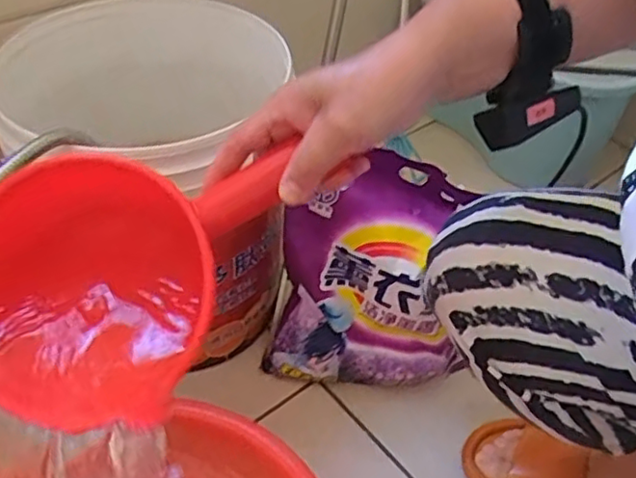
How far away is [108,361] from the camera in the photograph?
429mm

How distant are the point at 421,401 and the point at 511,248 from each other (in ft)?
1.384

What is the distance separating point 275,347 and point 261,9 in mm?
578

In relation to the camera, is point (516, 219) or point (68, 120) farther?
point (68, 120)

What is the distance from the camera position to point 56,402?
1.356 ft

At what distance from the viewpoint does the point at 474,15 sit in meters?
0.391

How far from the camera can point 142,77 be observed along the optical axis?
79.6 cm

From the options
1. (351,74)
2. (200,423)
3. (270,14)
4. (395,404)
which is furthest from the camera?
(270,14)

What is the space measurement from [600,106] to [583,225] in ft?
2.094

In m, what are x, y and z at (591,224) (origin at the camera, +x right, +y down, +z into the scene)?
(0.192, -0.011, 0.454)

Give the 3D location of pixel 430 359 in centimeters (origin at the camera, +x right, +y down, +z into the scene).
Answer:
(13.6, 14.6, 77.8)

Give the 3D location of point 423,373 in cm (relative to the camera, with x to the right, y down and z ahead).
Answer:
(12.9, 16.4, 78.7)

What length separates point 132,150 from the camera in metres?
0.552

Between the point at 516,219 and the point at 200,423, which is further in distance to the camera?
the point at 200,423

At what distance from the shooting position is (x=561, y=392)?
46.6 cm

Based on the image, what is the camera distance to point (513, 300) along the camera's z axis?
0.447m

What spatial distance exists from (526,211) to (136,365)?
0.956ft

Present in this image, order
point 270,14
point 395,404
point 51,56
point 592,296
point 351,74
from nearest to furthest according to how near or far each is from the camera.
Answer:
point 351,74 → point 592,296 → point 51,56 → point 395,404 → point 270,14

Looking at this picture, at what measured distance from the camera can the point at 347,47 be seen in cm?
96.7

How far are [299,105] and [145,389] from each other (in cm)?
20.7

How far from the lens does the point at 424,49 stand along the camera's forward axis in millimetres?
388

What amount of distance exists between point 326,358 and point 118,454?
406 millimetres

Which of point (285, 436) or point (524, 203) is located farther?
point (285, 436)
